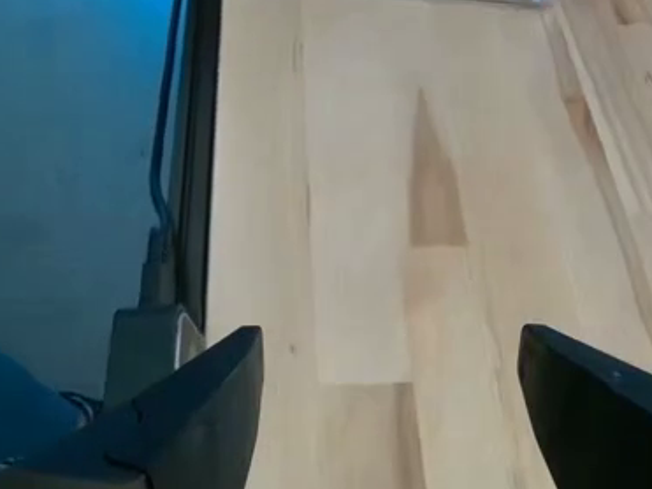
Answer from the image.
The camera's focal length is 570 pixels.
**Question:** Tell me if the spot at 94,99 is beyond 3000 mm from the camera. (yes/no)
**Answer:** No.

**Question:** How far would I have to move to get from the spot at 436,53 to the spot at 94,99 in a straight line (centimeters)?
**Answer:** Around 120.2 cm.

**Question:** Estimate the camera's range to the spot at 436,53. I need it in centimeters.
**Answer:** Around 36.3 cm.

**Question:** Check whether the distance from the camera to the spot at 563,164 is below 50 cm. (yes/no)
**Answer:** Yes.

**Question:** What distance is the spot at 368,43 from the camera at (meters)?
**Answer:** Around 0.364 m.

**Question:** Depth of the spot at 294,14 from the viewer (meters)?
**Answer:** Around 0.372 m.

